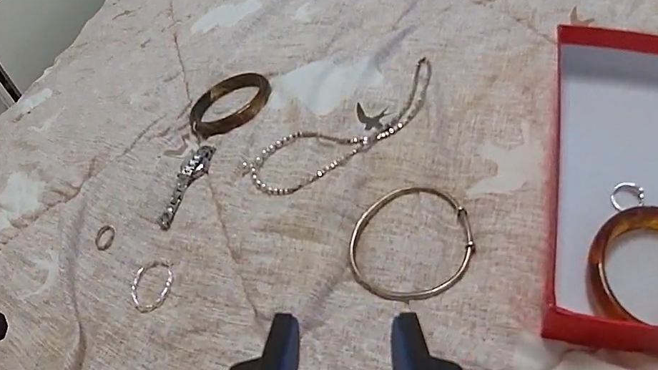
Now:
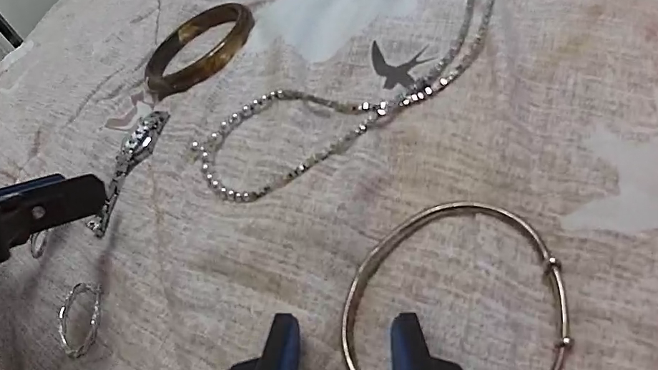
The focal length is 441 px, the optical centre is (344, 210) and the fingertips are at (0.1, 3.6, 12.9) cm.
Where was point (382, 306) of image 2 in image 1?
[371, 240]
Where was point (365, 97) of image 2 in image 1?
[354, 135]
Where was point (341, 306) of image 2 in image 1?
[348, 244]
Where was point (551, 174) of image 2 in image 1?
[460, 169]
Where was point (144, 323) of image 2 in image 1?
[218, 270]
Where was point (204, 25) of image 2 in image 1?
[230, 87]
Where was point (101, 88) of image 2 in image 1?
[151, 129]
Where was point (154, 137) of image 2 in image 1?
[206, 163]
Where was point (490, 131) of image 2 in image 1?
[426, 149]
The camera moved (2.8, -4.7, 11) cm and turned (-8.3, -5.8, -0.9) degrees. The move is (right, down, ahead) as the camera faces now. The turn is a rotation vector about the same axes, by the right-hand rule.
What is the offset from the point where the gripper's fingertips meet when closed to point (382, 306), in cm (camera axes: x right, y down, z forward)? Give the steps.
Same point in image 1: (371, 240)
Lens distortion: small
Without the rotation = (371, 240) rotated by (8.3, 5.8, 0.9) degrees = (416, 177)
Parallax in y = 177 - 306 = -129 px
Pixels from centre = 177 - 210 = -33 px
Depth = (focal length * move down - pixels from centre * move ahead) / parallax = (441 * (-4.7) - (-33) * 11) / (-129) = (-2072.7 - (-363)) / (-129) = -1709.7 / (-129) = 13.3 cm
Right of the camera = (x - centre x) * depth / focal length = (382 - 344) * 13.3 / 441 = 1.1 cm
Down from the camera = (y - centre y) * depth / focal length = (306 - 210) * 13.3 / 441 = 2.9 cm
From the fingertips = (right, down, depth) - fingertips = (1.1, 2.9, 13.3) - (0.1, 3.6, 12.9) = (1.0, -0.7, 0.4) cm
Would closing now pinch that exact spot? maybe
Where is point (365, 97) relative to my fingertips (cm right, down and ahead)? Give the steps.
Same point in image 1: (354, 135)
Lens distortion: small
Without the rotation = (354, 135) rotated by (8.3, 5.8, 0.9) degrees = (402, 67)
Parallax in x = 402 - 365 = 37 px
Pixels from centre = 402 - 344 = 58 px
Depth = (focal length * move right - pixels from centre * move ahead) / parallax = (441 * 2.8 - 58 * 11) / 37 = (1234.8 - 638) / 37 = 596.8 / 37 = 16.1 cm
Right of the camera = (x - centre x) * depth / focal length = (365 - 344) * 16.1 / 441 = 0.8 cm
Down from the camera = (y - centre y) * depth / focal length = (97 - 210) * 16.1 / 441 = -4.1 cm
From the fingertips = (right, down, depth) - fingertips = (0.8, -4.1, 16.1) - (0.1, 3.6, 12.9) = (0.7, -7.7, 3.2) cm
Would closing now pinch that exact spot? no
